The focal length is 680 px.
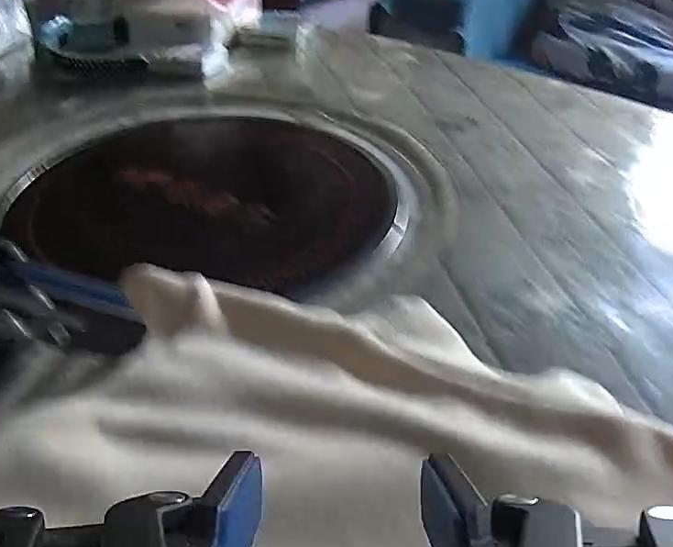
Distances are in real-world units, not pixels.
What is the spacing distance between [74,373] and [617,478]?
0.195 metres

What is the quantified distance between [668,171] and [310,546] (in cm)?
38.2

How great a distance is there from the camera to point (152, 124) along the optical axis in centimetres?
47.1

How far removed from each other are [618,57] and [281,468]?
5.336ft

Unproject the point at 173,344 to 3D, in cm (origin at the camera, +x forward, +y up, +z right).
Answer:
(24.8, -2.6, -6.1)

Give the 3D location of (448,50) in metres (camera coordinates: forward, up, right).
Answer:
(1.377, 0.477, 0.237)

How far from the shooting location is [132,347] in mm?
239

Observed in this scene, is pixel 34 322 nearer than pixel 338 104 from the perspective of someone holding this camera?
Yes

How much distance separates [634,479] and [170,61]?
1.575 feet

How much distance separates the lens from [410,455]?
20.9 cm

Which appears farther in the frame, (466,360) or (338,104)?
(338,104)

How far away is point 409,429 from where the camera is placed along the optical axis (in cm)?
21.5

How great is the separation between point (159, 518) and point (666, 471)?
0.177m

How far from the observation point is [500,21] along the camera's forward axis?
156.9 centimetres

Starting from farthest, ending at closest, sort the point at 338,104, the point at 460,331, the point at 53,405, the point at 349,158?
the point at 338,104 → the point at 349,158 → the point at 460,331 → the point at 53,405

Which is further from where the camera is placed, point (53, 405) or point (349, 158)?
point (349, 158)

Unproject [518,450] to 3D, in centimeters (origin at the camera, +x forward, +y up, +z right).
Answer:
(20.9, -5.7, 5.9)

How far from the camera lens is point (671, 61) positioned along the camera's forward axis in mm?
1505

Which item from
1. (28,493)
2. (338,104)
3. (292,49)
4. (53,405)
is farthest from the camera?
(292,49)

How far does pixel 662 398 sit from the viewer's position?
0.257 metres

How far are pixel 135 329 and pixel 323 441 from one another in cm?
7.9

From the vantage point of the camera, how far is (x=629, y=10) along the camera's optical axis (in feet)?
5.363

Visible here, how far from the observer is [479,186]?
0.400m
